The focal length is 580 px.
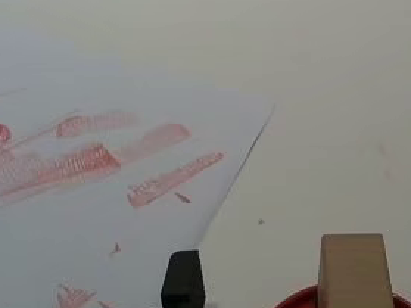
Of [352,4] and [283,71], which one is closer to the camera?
[283,71]

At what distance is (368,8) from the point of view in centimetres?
32.3

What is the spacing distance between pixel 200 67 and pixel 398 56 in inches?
4.11

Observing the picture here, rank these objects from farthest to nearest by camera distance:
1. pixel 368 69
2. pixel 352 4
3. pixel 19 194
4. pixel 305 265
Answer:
pixel 352 4 > pixel 368 69 > pixel 19 194 > pixel 305 265

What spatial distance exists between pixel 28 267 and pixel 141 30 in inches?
5.45

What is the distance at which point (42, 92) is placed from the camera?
28.5 centimetres

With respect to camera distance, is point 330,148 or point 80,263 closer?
point 80,263

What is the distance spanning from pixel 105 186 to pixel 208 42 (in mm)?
99

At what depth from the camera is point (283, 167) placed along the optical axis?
252 mm

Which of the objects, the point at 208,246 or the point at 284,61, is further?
the point at 284,61

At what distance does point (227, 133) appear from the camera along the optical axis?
26.5 centimetres

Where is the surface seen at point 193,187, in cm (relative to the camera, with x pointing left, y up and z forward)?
(0.4, -1.4, 24.8)

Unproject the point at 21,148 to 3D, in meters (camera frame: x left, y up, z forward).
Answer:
(0.077, 0.003, 0.264)

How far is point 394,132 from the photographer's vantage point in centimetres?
26.2

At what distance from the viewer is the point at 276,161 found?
0.255 m

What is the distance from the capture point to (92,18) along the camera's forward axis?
0.319 m

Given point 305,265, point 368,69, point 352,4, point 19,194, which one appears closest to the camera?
point 305,265

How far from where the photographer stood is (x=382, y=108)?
272mm

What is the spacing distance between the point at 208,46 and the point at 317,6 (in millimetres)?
72

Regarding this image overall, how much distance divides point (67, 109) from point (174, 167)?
0.060 meters

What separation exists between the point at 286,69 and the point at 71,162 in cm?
11.1

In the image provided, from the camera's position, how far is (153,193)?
0.247 m

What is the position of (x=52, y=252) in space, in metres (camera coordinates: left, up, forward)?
(0.055, -0.036, 0.231)
